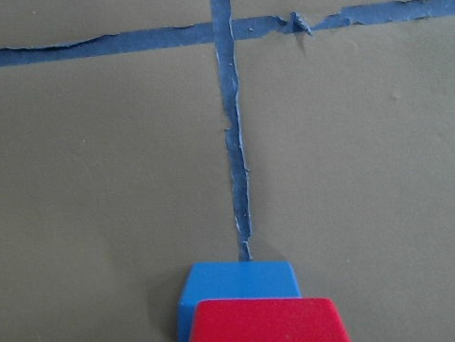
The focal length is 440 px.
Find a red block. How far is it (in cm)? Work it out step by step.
Position in the image: (275, 332)
Opposite edges: (192, 333), (346, 333)
Apparent span = 346 - 192 = 154 px
True span ≈ 4.8 cm
Depth = focal length * true span / apparent span = 440 * 4.8 / 154 = 13.7 cm
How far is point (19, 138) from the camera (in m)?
0.218
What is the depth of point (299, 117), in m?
0.217
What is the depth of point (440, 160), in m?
0.219
